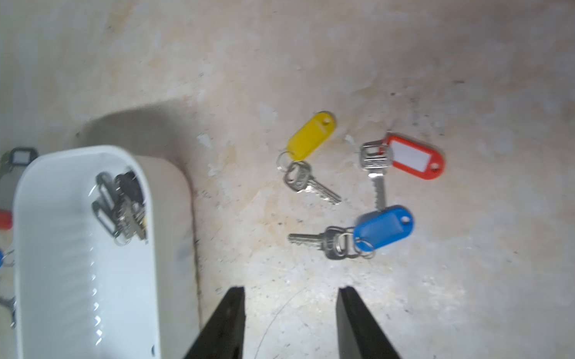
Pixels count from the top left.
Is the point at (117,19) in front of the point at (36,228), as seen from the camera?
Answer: No.
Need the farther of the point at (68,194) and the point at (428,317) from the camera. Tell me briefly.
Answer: My answer is the point at (68,194).
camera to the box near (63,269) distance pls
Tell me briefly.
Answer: That's 26.4 cm.
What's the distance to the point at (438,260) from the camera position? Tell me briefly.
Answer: It's 20.7 cm away.
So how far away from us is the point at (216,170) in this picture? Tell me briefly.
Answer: Roughly 25.5 cm.
